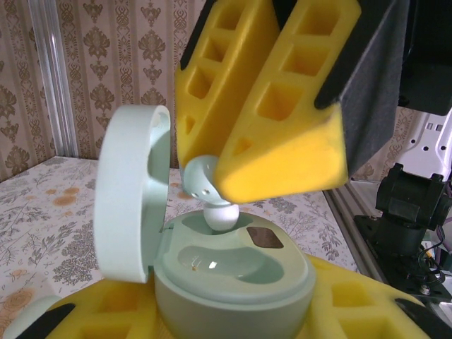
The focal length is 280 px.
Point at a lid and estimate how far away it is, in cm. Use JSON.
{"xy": [134, 159], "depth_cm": 5.1}
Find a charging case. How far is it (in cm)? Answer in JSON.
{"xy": [239, 282], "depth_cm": 5.6}
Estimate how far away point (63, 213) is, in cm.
49.6
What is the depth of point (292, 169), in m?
0.07
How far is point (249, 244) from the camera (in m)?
0.07
